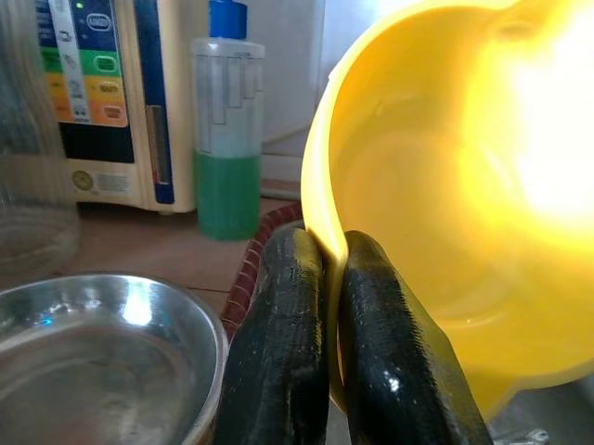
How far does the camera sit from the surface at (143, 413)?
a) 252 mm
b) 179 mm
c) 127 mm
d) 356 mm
b) 179 mm
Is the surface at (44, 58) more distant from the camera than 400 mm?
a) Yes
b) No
b) No
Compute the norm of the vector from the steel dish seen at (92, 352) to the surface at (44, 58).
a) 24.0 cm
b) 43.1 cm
a) 24.0 cm
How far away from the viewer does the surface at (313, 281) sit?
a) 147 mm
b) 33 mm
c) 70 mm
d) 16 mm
c) 70 mm
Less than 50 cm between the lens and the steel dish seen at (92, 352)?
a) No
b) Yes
b) Yes
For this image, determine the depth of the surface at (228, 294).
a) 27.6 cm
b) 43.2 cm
a) 27.6 cm
